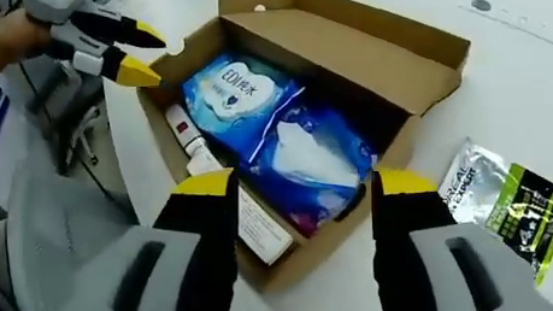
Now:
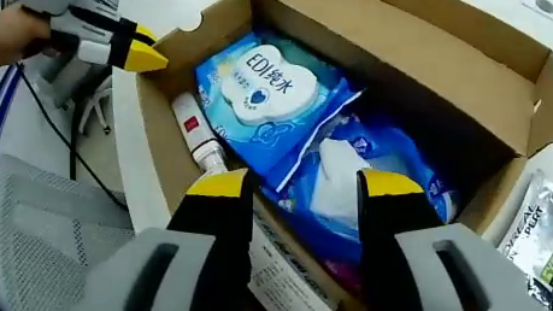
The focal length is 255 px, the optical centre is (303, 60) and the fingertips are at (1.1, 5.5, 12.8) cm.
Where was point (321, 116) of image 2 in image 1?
[276, 107]
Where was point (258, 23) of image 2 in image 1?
[229, 46]
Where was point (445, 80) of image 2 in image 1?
[366, 74]
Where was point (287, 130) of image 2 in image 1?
[254, 120]
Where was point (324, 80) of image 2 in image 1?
[280, 83]
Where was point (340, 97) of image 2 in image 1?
[289, 92]
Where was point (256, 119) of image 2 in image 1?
[231, 116]
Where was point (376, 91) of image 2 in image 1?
[316, 86]
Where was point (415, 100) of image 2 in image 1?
[342, 89]
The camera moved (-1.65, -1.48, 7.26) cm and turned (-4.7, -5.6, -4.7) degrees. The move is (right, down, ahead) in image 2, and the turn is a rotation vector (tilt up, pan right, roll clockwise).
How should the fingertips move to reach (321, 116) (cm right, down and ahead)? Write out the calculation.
In image 1: (276, 107)
Lens distortion: small
With the camera's turn undone = (276, 107) rotated by (4.7, 5.6, 4.7) degrees = (298, 84)
Parallax in y = 84 - 116 = -32 px
Pixels from centre = 84 - 60 = 24 px
Depth = (focal length · move down - pixels from centre · move ahead) / parallax = (255 · (-1.48) - 24 · 7.26) / (-32) = (-377.4 - 174.24) / (-32) = -551.64 / (-32) = 17.2 cm
Right of the camera = (x - centre x) · depth / focal length = (321 - 303) · 17.2 / 255 = 1.2 cm
Down from the camera = (y - centre y) · depth / focal length = (116 - 60) · 17.2 / 255 = 3.8 cm
From the fingertips = (right, down, depth) - fingertips = (1.2, 3.8, 17.2) - (1.1, 5.5, 12.8) = (0.1, -1.7, 4.4) cm
Between the fingers? no
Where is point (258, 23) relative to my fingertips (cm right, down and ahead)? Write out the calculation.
In image 1: (229, 46)
Lens distortion: small
With the camera's turn undone = (229, 46) rotated by (4.7, 5.6, 4.7) degrees = (257, 21)
Parallax in y = 21 - 23 = -2 px, too small to triangulate
Depth ≈ 29.5 cm
Right of the camera ≈ -5.3 cm
Down from the camera ≈ -4.4 cm
From the fingertips = (right, down, depth) - fingertips = (-5.3, -4.4, 29.5) - (1.1, 5.5, 12.8) = (-6.4, -9.9, 16.7) cm
Between the fingers? no
